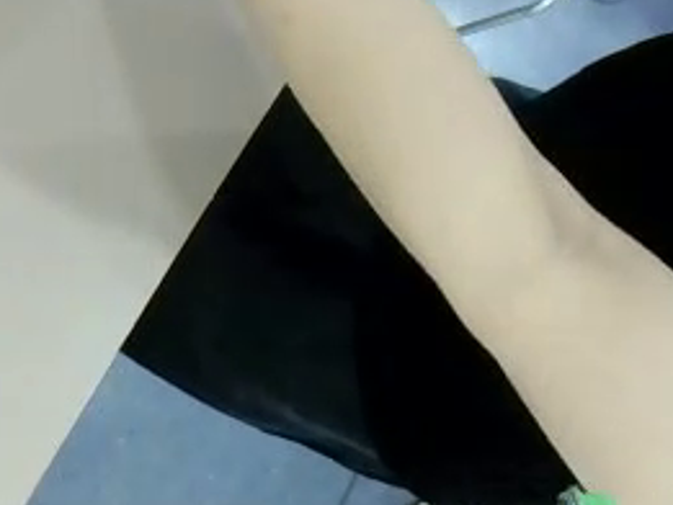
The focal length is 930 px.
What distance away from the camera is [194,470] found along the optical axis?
1.854 m

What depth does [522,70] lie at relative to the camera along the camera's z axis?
7.312 ft

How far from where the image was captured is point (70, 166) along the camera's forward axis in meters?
0.525

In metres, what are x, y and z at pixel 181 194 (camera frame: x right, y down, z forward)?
(-0.097, -0.037, 0.585)

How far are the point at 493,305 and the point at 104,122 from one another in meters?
0.261

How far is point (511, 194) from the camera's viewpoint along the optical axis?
1.281 ft

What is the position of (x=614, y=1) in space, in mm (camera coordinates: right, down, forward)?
(765, -691, 2442)

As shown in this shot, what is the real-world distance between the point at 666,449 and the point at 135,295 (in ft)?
1.112

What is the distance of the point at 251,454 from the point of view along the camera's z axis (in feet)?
6.384

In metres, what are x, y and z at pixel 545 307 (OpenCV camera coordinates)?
(0.089, 0.023, 0.394)

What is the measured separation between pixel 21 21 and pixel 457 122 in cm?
25.0

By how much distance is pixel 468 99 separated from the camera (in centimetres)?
38.9

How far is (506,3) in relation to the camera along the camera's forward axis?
84.09 inches

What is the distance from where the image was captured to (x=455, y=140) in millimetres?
387

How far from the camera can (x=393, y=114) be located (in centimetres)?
38.7
